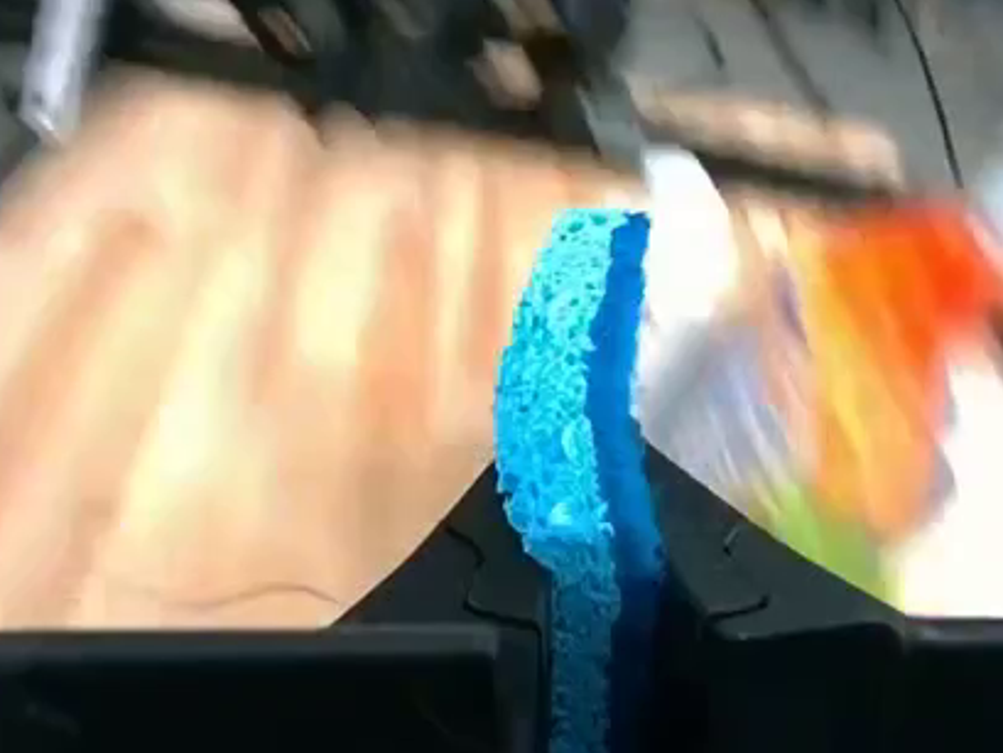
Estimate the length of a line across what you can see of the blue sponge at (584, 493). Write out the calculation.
Actual size ≈ 1.3 cm
Opposite edges: (502, 497), (645, 491)
Apparent size = √((645 − 502)² + (497 − 491)²) = 143 px
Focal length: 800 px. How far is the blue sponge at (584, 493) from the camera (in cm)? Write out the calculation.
Depth = focal length × actual size / apparent size = 800 × 1.3 / 143 = 7.3 cm
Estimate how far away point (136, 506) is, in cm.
36.7
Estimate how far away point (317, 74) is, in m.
0.424
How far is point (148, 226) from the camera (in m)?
0.517
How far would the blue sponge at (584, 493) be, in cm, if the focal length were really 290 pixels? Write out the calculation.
Depth = focal length × actual size / apparent size = 290 × 1.3 / 143 = 2.6 cm
